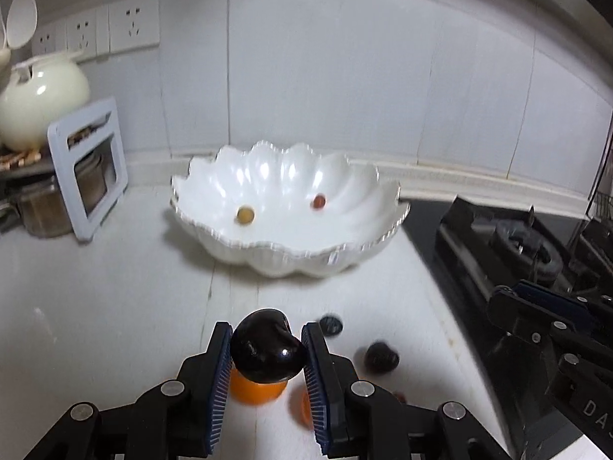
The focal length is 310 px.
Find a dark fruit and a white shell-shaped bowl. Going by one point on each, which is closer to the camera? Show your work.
Dark fruit: pixel (266, 351), depth ≈ 10.4 cm
White shell-shaped bowl: pixel (291, 236), depth ≈ 37.8 cm
Compare the depths: 10.4 < 37.8
Answer: dark fruit
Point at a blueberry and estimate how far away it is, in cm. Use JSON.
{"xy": [329, 322], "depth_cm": 26.5}
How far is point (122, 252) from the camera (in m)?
0.359
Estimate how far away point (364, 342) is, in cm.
26.1
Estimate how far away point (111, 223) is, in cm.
41.2
